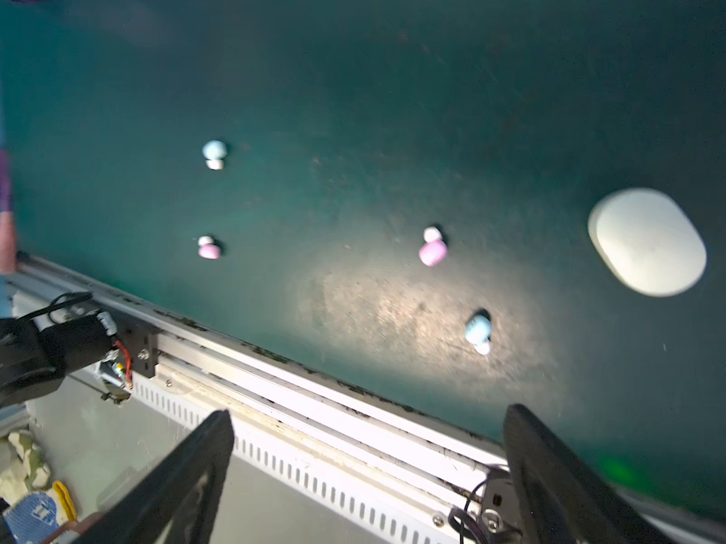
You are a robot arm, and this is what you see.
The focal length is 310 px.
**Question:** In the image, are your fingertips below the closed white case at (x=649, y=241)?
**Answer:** Yes.

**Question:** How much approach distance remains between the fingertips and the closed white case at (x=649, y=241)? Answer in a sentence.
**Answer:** The axial distance from the jaws to the closed white case at (x=649, y=241) is 9.6 centimeters.

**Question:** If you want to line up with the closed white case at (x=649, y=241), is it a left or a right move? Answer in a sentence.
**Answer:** Aligning the TCP with the closed white case at (x=649, y=241) requires a shift to the right.

